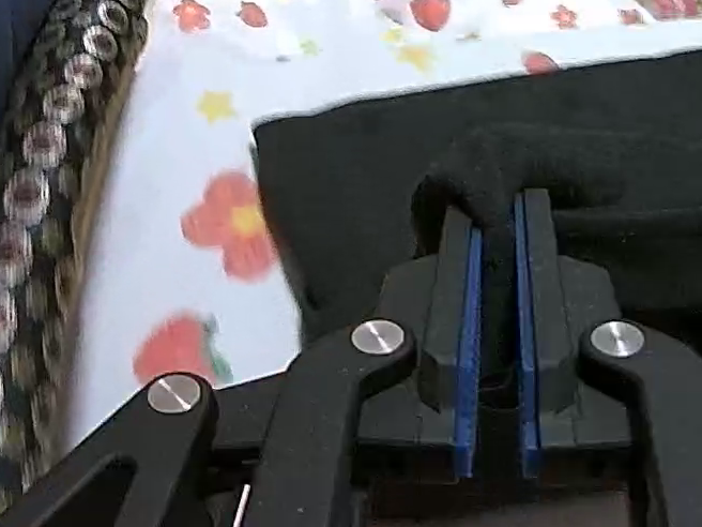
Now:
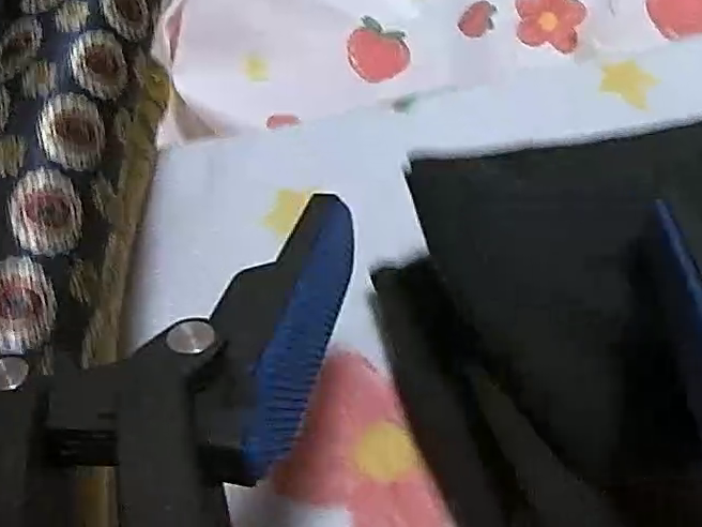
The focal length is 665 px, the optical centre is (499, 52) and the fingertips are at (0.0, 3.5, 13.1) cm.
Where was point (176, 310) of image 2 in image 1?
[132, 174]
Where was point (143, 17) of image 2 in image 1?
[137, 0]
